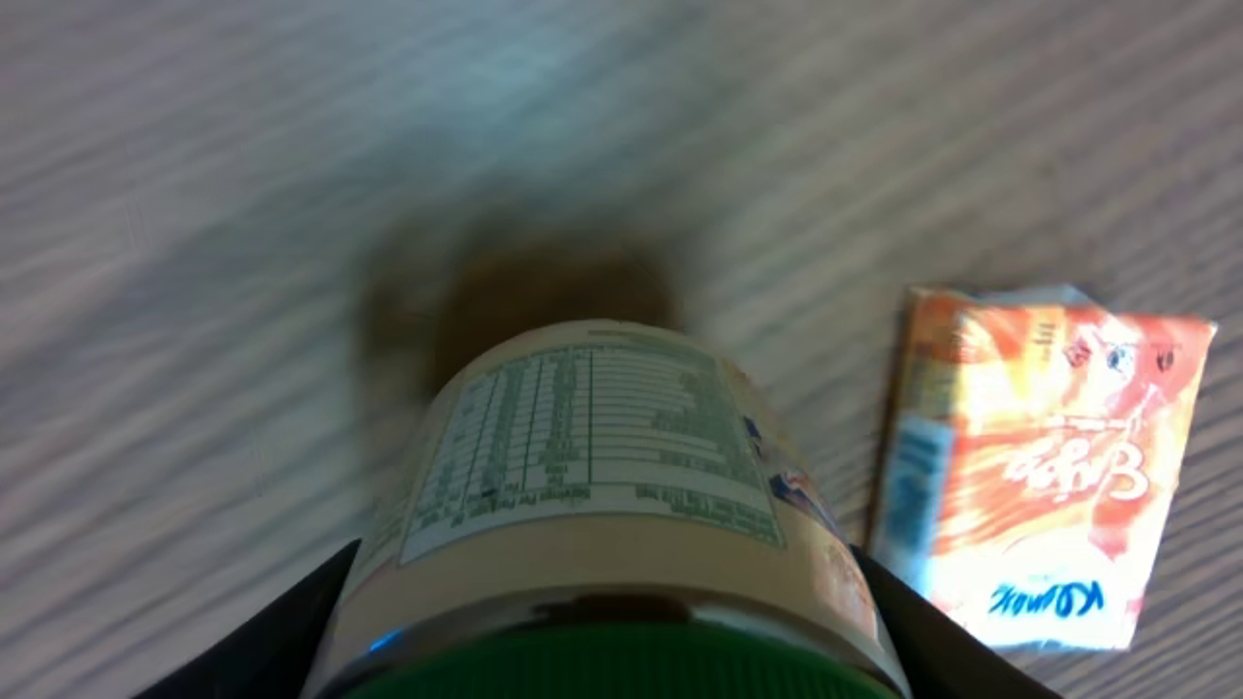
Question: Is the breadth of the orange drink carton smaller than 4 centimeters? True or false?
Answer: False

